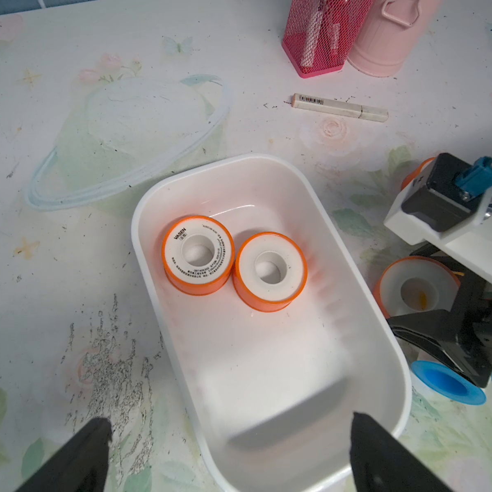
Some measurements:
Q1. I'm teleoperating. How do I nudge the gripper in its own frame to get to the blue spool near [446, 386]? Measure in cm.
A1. right by 19.9 centimeters, down by 12.0 centimeters, forward by 11.4 centimeters

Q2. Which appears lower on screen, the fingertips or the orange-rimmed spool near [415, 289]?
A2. the fingertips

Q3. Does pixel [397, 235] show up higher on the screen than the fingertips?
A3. yes

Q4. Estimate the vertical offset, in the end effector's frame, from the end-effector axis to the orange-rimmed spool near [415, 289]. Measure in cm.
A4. down by 5.7 centimeters

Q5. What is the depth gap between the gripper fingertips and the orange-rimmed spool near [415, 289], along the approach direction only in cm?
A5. approximately 16.8 centimeters

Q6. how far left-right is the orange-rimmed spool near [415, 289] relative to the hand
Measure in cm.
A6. right by 18.4 centimeters

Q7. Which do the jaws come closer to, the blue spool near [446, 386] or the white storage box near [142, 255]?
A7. the white storage box

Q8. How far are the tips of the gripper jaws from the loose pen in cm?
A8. approximately 39.0 centimeters

